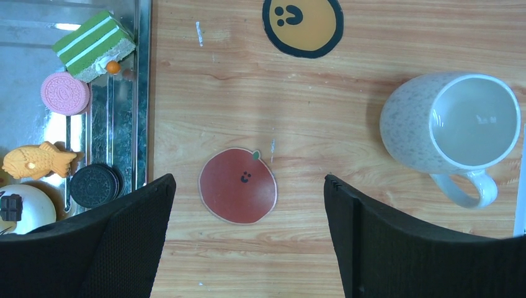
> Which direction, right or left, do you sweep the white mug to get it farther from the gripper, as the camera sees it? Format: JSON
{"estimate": "right"}
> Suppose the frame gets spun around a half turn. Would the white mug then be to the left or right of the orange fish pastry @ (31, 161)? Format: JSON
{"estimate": "left"}
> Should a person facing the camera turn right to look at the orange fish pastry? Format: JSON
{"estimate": "yes"}
